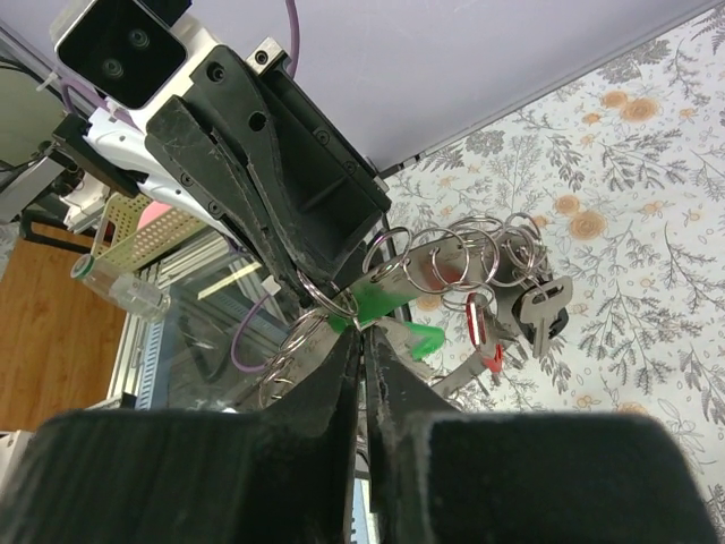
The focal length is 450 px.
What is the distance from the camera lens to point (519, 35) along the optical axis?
2.100 ft

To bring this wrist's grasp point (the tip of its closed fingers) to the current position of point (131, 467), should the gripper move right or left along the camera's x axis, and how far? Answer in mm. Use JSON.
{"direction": "left", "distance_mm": 16}

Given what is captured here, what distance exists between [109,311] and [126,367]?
4.925 feet

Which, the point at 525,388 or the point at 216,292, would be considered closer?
the point at 525,388

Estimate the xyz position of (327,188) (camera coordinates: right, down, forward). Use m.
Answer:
(-0.017, -0.040, 0.200)

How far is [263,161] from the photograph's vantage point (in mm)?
169

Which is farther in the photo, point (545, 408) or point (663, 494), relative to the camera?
point (545, 408)

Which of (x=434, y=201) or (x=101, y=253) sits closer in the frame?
(x=434, y=201)

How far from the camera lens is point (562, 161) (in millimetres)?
573

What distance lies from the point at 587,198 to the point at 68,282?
2181mm

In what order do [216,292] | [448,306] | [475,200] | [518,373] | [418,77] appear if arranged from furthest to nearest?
[216,292] → [418,77] → [475,200] → [448,306] → [518,373]

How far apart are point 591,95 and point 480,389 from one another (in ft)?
1.423

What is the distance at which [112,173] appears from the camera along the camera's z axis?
443 millimetres

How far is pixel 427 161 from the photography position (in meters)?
0.699

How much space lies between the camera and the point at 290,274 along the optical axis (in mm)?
153

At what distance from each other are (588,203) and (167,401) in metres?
0.685

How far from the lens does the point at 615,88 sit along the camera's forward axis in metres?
0.590

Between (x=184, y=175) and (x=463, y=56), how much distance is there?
0.578 metres

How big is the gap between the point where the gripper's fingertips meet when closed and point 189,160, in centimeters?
10.6

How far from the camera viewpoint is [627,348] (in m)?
0.425

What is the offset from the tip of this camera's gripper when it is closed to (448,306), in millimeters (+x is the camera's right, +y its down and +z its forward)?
(100, 17, 394)

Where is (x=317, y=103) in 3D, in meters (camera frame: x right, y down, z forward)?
(-0.076, -0.270, 0.689)

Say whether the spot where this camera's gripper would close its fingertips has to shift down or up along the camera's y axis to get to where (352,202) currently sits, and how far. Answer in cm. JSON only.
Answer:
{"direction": "up", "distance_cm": 5.3}

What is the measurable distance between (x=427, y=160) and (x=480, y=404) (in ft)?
1.297

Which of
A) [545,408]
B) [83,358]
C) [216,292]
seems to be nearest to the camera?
[545,408]

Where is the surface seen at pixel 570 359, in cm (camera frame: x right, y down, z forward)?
(20.6, 8.4, 44.6)

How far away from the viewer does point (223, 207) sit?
0.177 metres
